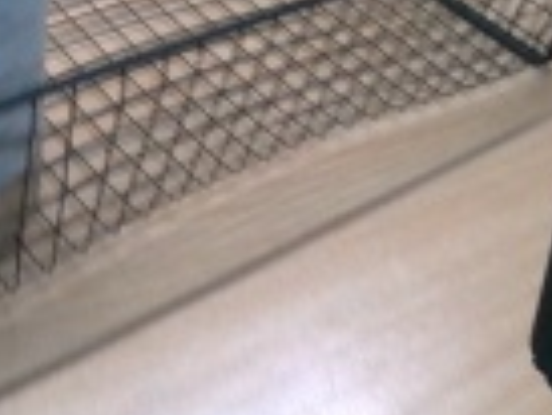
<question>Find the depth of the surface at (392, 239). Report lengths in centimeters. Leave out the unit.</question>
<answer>29.8</answer>
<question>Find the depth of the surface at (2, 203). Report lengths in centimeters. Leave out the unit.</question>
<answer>23.6</answer>
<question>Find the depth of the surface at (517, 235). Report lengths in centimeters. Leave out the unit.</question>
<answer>31.2</answer>
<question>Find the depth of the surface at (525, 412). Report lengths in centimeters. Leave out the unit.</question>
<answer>26.2</answer>
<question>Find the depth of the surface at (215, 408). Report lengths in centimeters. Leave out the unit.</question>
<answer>23.8</answer>
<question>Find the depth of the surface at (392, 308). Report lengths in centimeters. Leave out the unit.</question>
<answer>27.7</answer>
